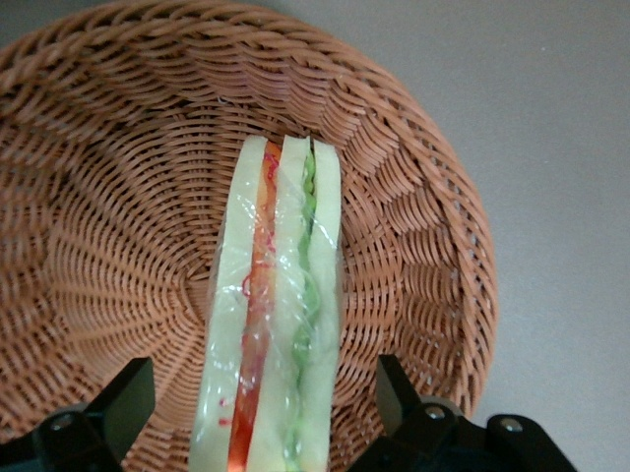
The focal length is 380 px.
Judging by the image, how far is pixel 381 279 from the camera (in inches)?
8.63

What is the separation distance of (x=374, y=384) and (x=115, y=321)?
166 mm

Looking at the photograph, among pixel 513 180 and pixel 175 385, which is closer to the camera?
pixel 513 180

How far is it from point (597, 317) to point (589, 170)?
93mm

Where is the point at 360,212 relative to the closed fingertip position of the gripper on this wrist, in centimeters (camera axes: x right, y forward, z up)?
(3.6, 4.7, 6.8)

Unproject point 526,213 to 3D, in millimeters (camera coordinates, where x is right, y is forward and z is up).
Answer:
(124, 226, 16)

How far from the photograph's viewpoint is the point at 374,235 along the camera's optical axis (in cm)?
21.4

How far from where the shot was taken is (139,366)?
139 mm

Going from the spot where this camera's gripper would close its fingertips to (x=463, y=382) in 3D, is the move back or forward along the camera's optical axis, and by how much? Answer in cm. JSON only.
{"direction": "forward", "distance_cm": 2.0}

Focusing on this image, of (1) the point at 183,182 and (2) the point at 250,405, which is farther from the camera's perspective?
(1) the point at 183,182

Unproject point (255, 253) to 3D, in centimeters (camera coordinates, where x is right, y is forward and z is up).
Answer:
(-2.5, 15.0, -0.5)

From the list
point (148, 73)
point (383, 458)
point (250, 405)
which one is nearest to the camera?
point (383, 458)

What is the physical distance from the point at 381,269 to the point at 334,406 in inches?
3.82

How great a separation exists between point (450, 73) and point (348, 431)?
219 mm

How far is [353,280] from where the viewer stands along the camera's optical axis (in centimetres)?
21.7

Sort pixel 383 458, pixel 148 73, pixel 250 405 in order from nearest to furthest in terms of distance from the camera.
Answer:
pixel 383 458 → pixel 250 405 → pixel 148 73

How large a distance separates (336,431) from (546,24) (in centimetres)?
26.3

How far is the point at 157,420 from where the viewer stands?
25.0 centimetres

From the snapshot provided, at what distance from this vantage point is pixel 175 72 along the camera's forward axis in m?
0.180

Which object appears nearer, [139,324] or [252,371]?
[252,371]

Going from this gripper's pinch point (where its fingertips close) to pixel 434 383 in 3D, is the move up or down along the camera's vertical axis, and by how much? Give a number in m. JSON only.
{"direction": "down", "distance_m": 0.022}

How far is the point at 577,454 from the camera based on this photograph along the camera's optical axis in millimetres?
263

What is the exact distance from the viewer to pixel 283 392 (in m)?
0.127

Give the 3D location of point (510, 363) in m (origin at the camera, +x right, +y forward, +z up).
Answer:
(0.126, 0.249, -0.080)

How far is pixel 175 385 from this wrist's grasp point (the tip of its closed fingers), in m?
0.123

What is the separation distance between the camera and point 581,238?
8.98 inches

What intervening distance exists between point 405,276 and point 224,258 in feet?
0.368
